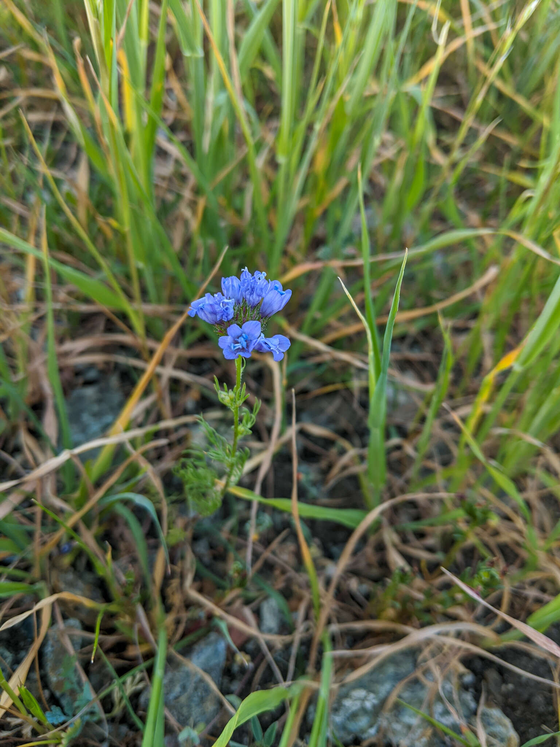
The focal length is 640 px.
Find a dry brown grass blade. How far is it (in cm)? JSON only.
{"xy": [148, 376], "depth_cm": 22.9}
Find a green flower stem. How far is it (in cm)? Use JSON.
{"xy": [235, 421], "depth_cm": 17.1}
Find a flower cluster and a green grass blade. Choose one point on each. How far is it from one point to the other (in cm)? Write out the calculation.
Flower cluster: pixel (245, 314), depth ≈ 17.3 cm
Green grass blade: pixel (381, 405), depth ≈ 20.4 cm
Gap across the image ≈ 4.9 cm
Depth gap = 20.4 - 17.3 = 3.1 cm
Straight-line distance = sqrt(gap across the image^2 + depth gap^2) = sqrt(4.9^2 + 3.1^2) = 5.8 cm
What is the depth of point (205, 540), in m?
0.236
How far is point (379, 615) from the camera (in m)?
0.221
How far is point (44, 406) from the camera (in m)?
0.257
